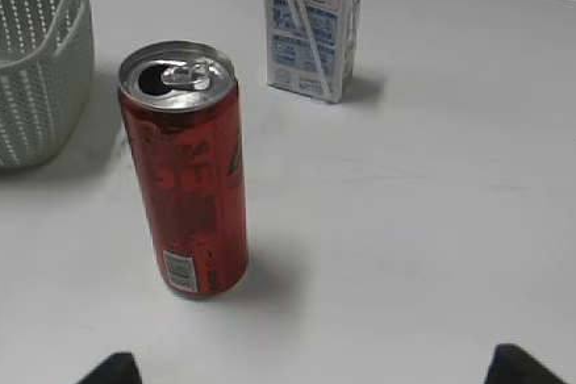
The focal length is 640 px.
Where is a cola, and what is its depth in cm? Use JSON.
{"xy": [191, 174], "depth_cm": 30.6}
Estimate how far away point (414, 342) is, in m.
0.372
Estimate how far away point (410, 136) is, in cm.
48.7
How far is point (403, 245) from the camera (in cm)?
41.8
